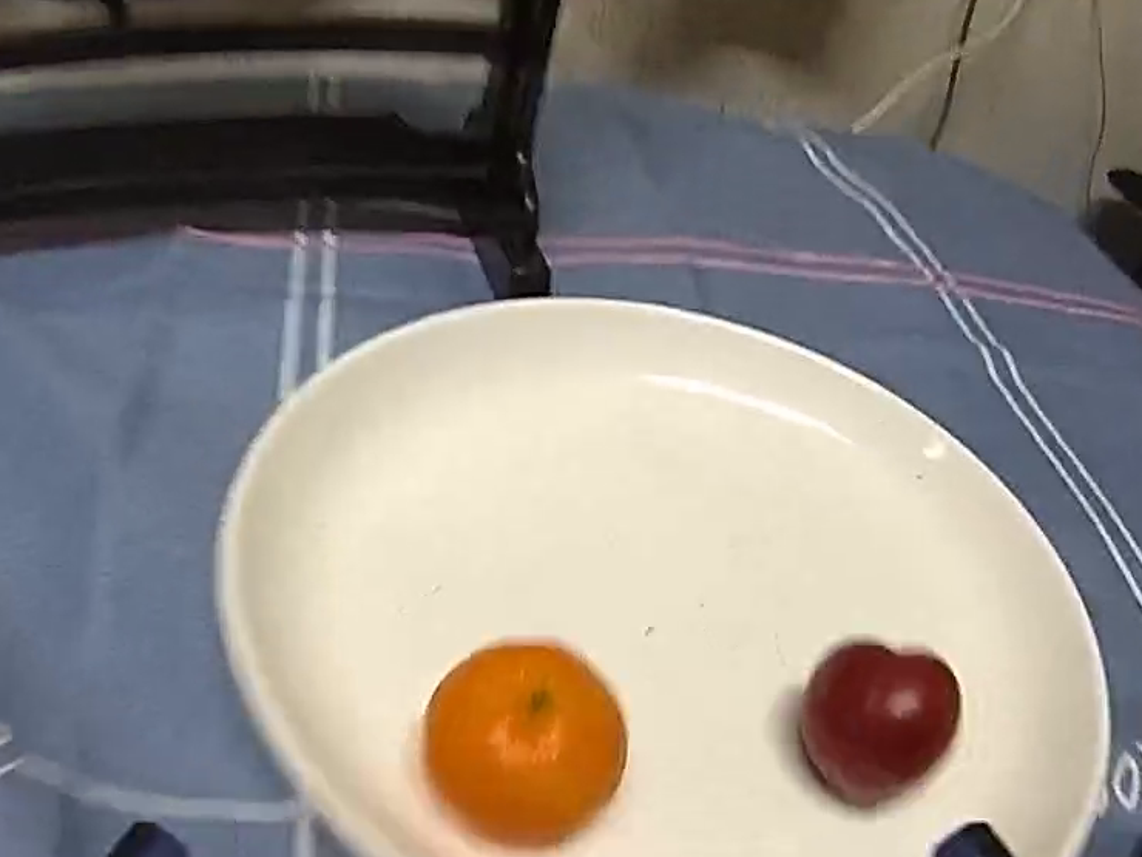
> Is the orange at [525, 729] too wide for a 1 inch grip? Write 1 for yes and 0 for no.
1
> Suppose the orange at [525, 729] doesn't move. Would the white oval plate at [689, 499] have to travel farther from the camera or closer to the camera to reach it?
closer
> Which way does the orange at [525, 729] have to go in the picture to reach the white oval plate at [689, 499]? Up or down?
up
